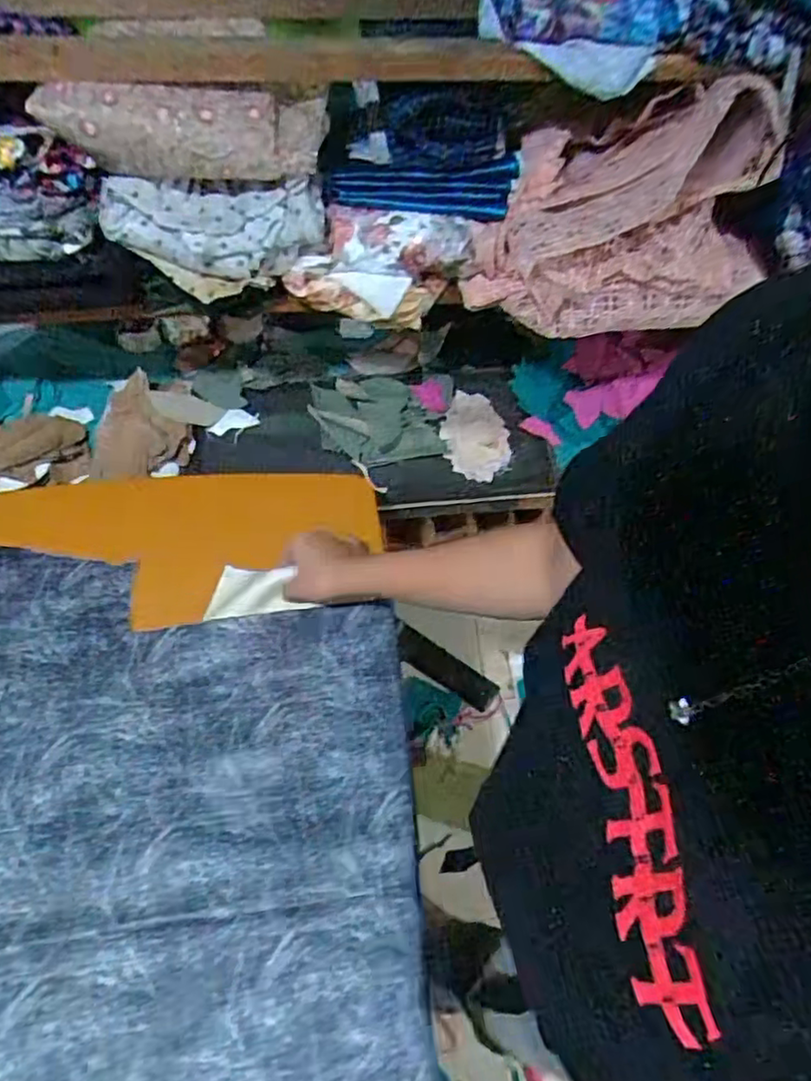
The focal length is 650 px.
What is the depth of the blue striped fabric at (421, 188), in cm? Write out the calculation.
Endpoints: (323, 195), (514, 186)
Actual size ≈ 19.7 cm
Size in pixels = √((514 − 323)² + (195 − 186)²) = 191 px
Distance = focal length × actual size / size in pixels = 650 × 19.7 / 191 = 67.0 cm
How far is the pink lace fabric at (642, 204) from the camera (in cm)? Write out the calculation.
Endpoints: (462, 268), (764, 270)
Actual size ≈ 31.3 cm
Size in pixels = √((764 − 462)² + (270 − 268)²) = 302 px
Distance = focal length × actual size / size in pixels = 650 × 31.3 / 302 = 67.4 cm
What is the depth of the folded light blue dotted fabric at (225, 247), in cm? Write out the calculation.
Endpoints: (101, 232), (324, 236)
Actual size ≈ 22.6 cm
Size in pixels = √((324 − 101)² + (236 − 232)²) = 223 px
Distance = focal length × actual size / size in pixels = 650 × 22.6 / 223 = 65.9 cm
